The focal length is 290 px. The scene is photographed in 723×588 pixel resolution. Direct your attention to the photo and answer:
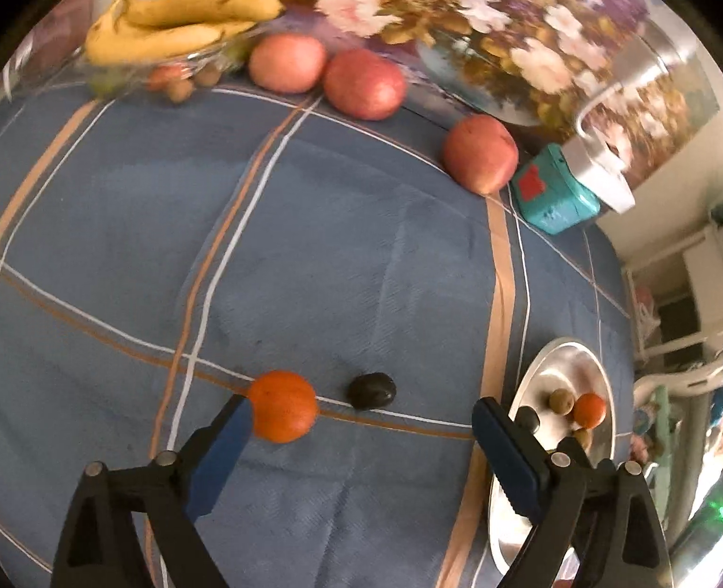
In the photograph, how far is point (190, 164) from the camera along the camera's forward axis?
0.532 ft

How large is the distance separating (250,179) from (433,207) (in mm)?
141

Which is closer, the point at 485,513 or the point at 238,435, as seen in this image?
the point at 238,435

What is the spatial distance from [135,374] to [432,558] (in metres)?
0.222

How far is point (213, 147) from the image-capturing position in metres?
0.172

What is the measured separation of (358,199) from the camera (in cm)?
19.9

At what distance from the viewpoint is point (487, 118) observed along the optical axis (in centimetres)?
21.4

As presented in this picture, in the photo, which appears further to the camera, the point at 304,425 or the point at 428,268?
the point at 428,268

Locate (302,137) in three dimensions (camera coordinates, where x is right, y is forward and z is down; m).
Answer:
(-0.045, 0.201, -0.123)

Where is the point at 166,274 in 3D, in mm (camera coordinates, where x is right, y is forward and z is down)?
(-110, 138, -13)

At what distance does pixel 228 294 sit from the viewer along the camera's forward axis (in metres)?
0.149

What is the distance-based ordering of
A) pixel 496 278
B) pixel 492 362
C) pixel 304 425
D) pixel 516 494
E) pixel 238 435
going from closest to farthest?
pixel 516 494 < pixel 238 435 < pixel 304 425 < pixel 492 362 < pixel 496 278

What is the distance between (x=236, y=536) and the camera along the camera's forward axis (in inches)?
4.11

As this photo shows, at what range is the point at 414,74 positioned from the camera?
239 millimetres

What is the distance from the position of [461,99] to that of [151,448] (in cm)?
39.4

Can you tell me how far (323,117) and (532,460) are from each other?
0.878 feet

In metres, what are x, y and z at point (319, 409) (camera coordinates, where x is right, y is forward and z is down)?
(-0.023, 0.148, 0.062)

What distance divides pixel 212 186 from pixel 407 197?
5.60 inches

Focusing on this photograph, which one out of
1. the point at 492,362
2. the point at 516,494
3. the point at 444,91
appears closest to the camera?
the point at 516,494

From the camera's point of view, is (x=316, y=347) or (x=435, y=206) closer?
(x=316, y=347)

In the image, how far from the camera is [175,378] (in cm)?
12.4

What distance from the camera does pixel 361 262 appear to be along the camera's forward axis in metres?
0.185

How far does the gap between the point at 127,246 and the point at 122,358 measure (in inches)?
2.63
